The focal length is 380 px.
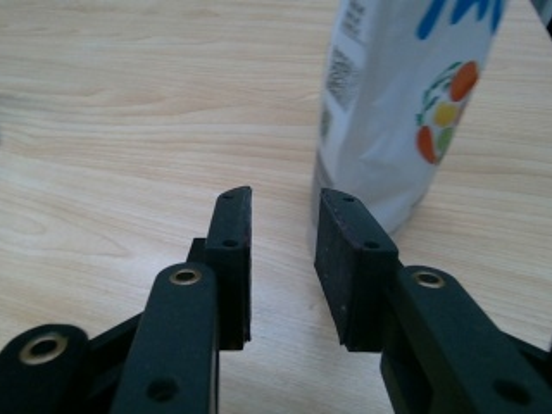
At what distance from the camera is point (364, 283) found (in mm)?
76

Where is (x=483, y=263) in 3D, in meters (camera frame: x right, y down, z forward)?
(0.088, 0.024, 0.164)

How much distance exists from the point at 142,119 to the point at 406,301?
0.222 m

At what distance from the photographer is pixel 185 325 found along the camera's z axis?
5.8 cm

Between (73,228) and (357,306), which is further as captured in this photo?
(73,228)

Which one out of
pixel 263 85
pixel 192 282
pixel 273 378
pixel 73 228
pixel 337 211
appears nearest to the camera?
pixel 192 282

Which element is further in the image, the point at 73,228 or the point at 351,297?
the point at 73,228

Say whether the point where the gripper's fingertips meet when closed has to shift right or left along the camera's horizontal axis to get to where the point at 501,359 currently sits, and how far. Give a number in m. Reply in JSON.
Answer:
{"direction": "right", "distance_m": 0.029}

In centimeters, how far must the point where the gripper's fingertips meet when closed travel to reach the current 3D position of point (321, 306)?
5.2

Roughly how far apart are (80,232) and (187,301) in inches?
5.47

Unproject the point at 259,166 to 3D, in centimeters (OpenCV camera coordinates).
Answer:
(-0.9, -2.3, 21.0)

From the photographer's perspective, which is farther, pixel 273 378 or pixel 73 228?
pixel 73 228

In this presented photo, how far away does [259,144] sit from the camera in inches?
8.82

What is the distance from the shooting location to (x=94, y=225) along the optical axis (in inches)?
7.08

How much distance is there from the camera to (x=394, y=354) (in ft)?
0.239

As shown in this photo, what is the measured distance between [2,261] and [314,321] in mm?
144

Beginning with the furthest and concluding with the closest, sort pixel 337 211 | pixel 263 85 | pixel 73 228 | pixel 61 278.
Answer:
pixel 263 85
pixel 73 228
pixel 61 278
pixel 337 211

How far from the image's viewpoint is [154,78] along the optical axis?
0.928 feet

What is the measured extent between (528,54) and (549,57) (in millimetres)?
14

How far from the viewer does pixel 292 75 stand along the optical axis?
28.2 centimetres

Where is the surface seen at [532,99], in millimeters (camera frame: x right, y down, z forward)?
(167, -71, 254)

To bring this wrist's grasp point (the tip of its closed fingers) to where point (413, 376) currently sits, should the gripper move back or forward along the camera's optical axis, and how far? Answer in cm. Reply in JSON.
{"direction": "back", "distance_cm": 4.6}

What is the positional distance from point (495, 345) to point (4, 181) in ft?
0.785

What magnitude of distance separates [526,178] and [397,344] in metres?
0.173

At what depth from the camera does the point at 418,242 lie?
17.2 cm

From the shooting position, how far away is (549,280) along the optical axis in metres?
0.158

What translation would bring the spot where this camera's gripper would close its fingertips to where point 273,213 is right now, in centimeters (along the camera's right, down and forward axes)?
(-0.4, -0.4, 7.2)
